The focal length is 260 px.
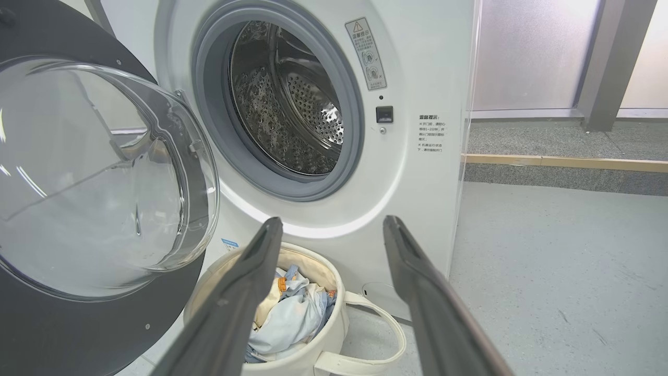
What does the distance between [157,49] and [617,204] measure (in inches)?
51.33

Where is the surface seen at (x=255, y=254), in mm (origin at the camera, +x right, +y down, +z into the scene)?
(-25, 22, 84)

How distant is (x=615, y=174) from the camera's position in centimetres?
79.7

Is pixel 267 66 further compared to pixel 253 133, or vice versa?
pixel 267 66

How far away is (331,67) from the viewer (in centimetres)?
34.1

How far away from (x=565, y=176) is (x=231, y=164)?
1074mm

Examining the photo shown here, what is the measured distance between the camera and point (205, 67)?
0.450m

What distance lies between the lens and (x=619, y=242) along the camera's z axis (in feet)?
2.178

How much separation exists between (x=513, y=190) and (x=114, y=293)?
1.128m

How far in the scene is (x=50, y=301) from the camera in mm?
245

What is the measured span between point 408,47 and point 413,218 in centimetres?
23.8

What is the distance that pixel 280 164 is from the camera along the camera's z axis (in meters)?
0.599

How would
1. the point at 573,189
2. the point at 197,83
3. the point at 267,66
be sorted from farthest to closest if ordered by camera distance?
1. the point at 573,189
2. the point at 267,66
3. the point at 197,83

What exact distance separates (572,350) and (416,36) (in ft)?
2.143

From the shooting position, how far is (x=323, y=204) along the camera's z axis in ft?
1.664

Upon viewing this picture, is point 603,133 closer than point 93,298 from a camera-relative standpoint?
No

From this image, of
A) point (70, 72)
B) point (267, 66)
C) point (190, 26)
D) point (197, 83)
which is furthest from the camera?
point (267, 66)

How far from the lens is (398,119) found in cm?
34.4

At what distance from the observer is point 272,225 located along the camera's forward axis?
98 mm

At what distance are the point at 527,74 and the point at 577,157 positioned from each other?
0.424 metres

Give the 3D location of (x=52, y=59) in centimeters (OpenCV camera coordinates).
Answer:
(-30.8, -13.9, 26.7)

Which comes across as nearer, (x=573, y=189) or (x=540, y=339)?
(x=540, y=339)

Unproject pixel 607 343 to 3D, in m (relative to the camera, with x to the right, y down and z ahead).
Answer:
(0.551, 0.315, 0.475)
